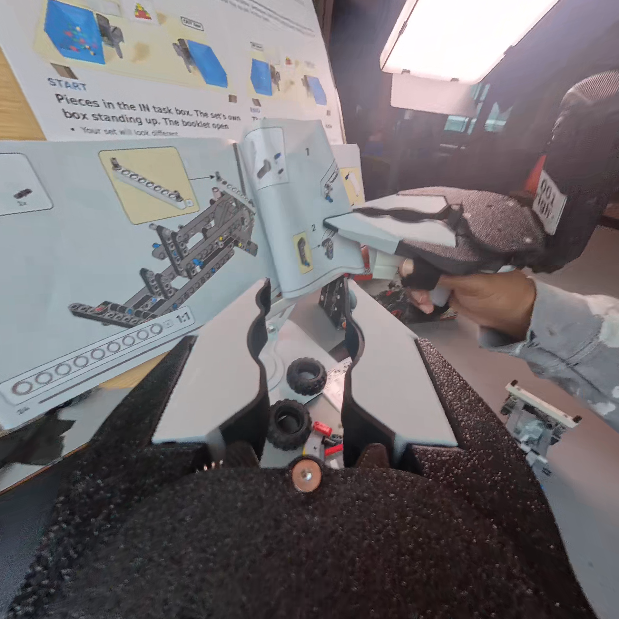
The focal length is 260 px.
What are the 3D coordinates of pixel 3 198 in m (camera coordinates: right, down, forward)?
(-0.143, -0.052, 0.122)

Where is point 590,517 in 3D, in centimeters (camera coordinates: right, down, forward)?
(29.8, 22.1, 27.5)

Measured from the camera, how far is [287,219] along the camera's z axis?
21.4 cm

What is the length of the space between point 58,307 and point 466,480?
0.625 ft

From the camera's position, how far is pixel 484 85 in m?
0.492

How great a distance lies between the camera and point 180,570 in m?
0.040

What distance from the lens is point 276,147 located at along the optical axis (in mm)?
201

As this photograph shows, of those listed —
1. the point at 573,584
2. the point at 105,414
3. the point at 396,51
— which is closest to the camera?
the point at 573,584

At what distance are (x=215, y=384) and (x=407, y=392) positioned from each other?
55 mm

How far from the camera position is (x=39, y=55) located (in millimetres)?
129

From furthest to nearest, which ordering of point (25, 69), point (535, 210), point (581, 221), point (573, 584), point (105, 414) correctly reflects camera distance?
point (105, 414)
point (535, 210)
point (581, 221)
point (25, 69)
point (573, 584)

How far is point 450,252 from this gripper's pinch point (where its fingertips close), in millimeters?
111

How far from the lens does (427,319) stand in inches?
20.32

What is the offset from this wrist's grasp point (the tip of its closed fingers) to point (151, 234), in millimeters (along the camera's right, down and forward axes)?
(-103, -34, 16)

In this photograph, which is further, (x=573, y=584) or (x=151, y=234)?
(x=151, y=234)

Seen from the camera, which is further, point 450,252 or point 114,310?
point 450,252

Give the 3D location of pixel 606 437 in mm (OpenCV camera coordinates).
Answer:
(406, 176, 355)

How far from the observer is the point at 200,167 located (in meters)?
0.187

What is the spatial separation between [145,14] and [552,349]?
15.48 inches

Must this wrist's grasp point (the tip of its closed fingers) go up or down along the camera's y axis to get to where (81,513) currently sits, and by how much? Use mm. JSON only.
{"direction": "down", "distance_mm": 53}

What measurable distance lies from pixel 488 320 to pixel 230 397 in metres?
0.264

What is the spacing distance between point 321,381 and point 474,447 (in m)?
0.291

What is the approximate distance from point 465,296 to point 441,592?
0.242 metres

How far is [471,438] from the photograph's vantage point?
0.206 feet

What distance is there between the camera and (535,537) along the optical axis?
0.047 metres

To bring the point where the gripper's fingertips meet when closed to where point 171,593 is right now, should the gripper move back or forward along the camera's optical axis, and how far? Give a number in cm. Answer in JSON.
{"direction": "back", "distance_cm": 11.4}
